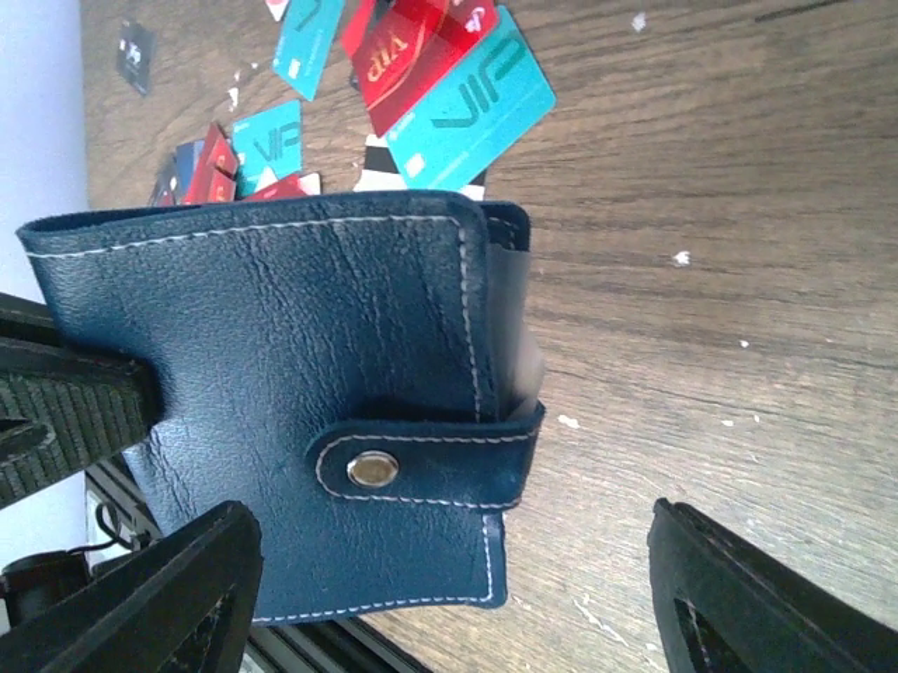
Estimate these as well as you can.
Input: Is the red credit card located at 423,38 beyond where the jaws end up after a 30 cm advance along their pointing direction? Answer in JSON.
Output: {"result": false}
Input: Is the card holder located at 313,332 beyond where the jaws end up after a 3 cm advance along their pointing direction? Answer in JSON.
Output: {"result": false}
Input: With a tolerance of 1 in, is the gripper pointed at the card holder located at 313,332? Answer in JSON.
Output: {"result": false}
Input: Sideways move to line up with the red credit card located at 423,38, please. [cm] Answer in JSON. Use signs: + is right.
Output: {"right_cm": -1.6}
